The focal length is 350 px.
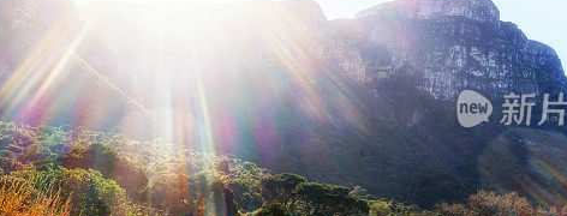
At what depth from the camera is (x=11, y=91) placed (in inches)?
2279

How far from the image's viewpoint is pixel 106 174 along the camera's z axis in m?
31.3

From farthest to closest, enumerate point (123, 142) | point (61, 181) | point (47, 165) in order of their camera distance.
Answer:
point (123, 142)
point (47, 165)
point (61, 181)

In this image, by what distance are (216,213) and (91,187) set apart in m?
12.7

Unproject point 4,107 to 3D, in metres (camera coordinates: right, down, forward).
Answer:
(-46.84, -0.09, 54.04)

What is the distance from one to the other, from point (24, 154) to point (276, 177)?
29.9 m

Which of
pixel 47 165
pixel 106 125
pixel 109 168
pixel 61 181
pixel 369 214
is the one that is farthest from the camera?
pixel 106 125

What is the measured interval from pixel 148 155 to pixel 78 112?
77.9 ft

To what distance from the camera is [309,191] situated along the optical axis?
43187 mm

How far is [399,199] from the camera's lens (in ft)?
232

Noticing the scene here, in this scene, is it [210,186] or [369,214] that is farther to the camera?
[369,214]

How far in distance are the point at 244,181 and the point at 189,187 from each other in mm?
15571

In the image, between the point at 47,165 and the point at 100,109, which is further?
the point at 100,109

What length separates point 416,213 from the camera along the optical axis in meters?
55.8

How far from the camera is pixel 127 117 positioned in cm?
7267

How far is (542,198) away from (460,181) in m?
13.9

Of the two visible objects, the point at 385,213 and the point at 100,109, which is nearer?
the point at 385,213

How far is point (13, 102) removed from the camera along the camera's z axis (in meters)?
56.5

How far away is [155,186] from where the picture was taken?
32186 mm

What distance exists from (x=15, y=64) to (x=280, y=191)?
58.3 meters

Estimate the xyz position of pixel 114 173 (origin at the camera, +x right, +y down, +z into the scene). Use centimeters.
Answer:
(-1614, 621, 3189)

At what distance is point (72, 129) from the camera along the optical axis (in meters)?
56.3

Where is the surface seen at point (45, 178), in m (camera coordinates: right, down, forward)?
(-14.99, 4.40, 20.53)
